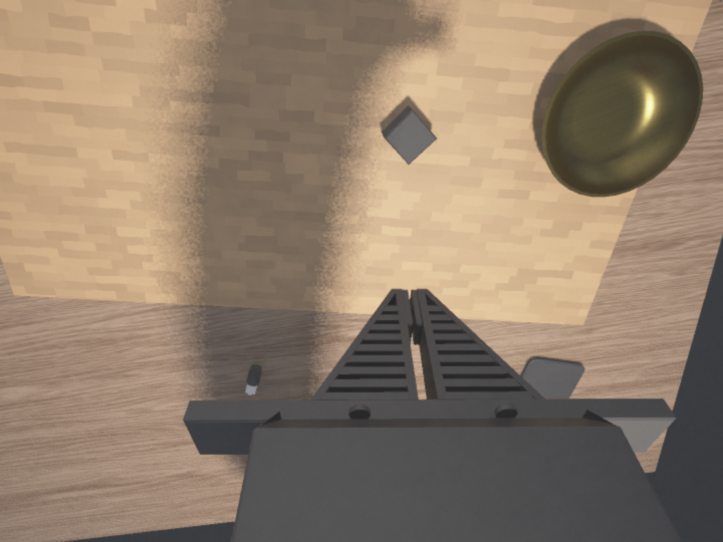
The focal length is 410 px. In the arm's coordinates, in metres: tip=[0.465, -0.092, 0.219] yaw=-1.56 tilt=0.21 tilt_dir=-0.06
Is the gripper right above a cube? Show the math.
Cube: pixel (409, 134)
Going straight down, the gripper lands at: (370, 145)
Gap right in the image ≈ 0.031 m
Gap up in the image ≈ 0.015 m
Image right, in the arm's axes = (cos(yaw), sin(yaw)) = (cos(-1.56), sin(-1.56)) = (0.011, -1.000)
Image up, in the arm's axes = (-sin(yaw), cos(yaw)) = (1.000, 0.011)
Move = gap right × image right + gap up × image up = 0.031 × (0.011, -1.000) + 0.015 × (1.000, 0.011) = (0.015, -0.031) m
Target = tip + move = (0.465, -0.092) + (0.015, -0.031) = (0.480, -0.123) m
Length of the move = √(0.015² + (-0.031)²) = 0.034 m
Lined up (within 0.02 m)? 0.034 ≥ 0.02, so no
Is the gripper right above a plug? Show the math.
Plug: pixel (253, 378)
Going straight down, the gripper lands at: (370, 145)
Gap right in the image ≈ -0.135 m
Gap up in the image ≈ -0.268 m
Image right, in the arm's axes = (cos(yaw), sin(yaw)) = (cos(-1.56), sin(-1.56)) = (0.011, -1.000)
Image up, in the arm's axes = (-sin(yaw), cos(yaw)) = (1.000, 0.011)
Move = gap right × image right + gap up × image up = -0.135 × (0.011, -1.000) + (-0.268) × (1.000, 0.011) = (-0.269, 0.132) m
Target = tip + move = (0.465, -0.092) + (-0.269, 0.132) = (0.196, 0.040) m
Length of the move = √((-0.269)² + 0.132²) = 0.300 m
Lined up (within 0.02 m)? 0.300 ≥ 0.02, so no
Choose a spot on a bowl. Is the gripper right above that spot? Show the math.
Bowl: pixel (622, 113)
Going straight down, the gripper lands at: (370, 145)
Gap right in the image ≈ 0.225 m
Gap up in the image ≈ 0.029 m
Image right, in the arm's axes = (cos(yaw), sin(yaw)) = (cos(-1.56), sin(-1.56)) = (0.011, -1.000)
Image up, in the arm's axes = (-sin(yaw), cos(yaw)) = (1.000, 0.011)
Move = gap right × image right + gap up × image up = 0.225 × (0.011, -1.000) + 0.029 × (1.000, 0.011) = (0.031, -0.225) m
Target = tip + move = (0.465, -0.092) + (0.031, -0.225) = (0.496, -0.317) m
Length of the move = √(0.031² + (-0.225)²) = 0.227 m
Lined up (within 0.02 m)? 0.227 ≥ 0.02, so no
